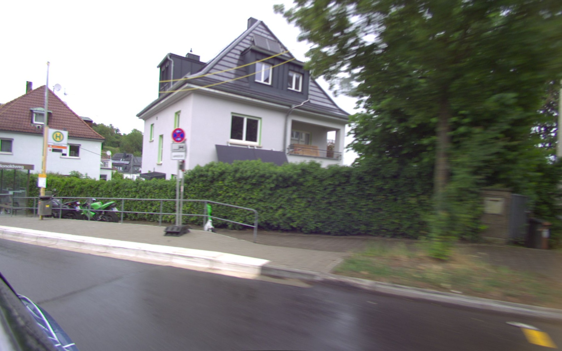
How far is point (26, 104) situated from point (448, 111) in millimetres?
36248

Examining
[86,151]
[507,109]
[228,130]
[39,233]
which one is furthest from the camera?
[86,151]

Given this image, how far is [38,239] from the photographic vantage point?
7835 mm

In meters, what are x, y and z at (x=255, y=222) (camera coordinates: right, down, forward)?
(-0.74, 1.67, 10.51)

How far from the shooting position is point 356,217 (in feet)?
30.3

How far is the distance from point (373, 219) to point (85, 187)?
1416cm

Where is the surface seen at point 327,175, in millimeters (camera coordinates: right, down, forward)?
(1694, 28, 9744)

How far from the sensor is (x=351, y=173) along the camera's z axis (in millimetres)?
9632

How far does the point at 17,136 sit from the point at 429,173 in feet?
110

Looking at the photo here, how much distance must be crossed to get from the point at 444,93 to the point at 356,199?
4907mm

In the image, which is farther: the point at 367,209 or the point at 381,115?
the point at 367,209

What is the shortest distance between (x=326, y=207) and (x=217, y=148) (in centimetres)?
567

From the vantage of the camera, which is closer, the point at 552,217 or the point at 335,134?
the point at 552,217

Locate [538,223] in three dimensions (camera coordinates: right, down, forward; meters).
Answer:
(7.93, 1.43, 8.85)

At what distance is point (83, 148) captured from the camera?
29.3 meters

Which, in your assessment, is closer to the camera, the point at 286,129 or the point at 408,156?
the point at 408,156

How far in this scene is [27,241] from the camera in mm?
7975

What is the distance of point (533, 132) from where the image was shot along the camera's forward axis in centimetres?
784

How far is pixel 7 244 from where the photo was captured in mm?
8042

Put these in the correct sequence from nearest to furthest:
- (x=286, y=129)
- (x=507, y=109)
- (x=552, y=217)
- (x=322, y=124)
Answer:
(x=507, y=109) < (x=552, y=217) < (x=286, y=129) < (x=322, y=124)

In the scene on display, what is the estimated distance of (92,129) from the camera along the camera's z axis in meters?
30.2

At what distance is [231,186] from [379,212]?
17.1 feet

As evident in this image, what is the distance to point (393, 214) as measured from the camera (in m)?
8.78
